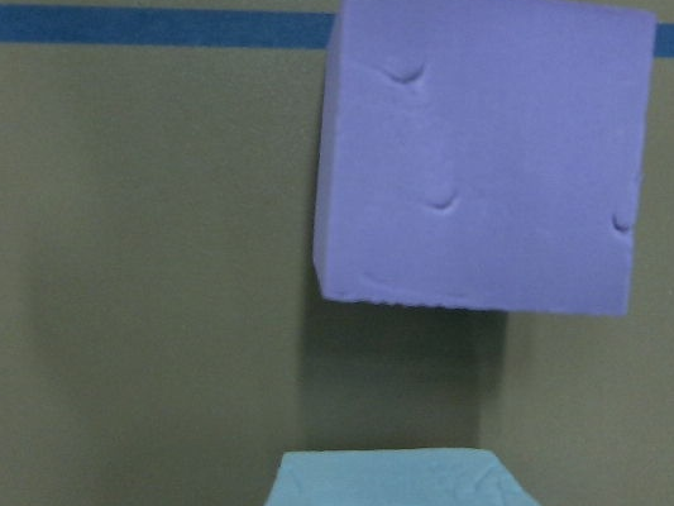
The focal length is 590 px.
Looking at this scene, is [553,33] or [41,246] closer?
[553,33]

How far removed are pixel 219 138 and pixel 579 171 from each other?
0.096 m

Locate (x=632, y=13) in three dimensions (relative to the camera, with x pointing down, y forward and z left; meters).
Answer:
(-0.046, 0.110, -0.057)

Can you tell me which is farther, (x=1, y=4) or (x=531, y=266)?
(x=1, y=4)

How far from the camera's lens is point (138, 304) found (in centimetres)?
16.6

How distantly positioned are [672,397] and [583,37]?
0.128 m

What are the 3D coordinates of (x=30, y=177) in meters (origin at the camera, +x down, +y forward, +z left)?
(-0.021, 0.160, 0.084)

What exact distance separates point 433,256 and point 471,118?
1.06 inches

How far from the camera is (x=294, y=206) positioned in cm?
16.7

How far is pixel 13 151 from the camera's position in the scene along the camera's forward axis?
159 millimetres

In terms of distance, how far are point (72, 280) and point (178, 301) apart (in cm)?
3.0

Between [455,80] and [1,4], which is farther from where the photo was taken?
[1,4]

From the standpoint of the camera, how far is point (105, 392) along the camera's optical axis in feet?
0.552

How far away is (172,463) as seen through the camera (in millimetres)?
172

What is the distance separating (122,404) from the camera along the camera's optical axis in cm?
16.9

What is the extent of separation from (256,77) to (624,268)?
10.6 cm

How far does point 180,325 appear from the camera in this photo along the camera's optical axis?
16.8 cm

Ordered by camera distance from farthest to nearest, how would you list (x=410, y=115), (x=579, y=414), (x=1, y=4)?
(x=579, y=414)
(x=1, y=4)
(x=410, y=115)

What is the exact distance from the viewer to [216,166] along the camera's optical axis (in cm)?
16.4

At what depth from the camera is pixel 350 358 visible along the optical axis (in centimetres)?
17.4

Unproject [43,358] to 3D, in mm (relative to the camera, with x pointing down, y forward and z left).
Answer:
(30, 166, 82)

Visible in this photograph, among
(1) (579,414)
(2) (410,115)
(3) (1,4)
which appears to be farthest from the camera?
(1) (579,414)

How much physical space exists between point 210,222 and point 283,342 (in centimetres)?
4.1
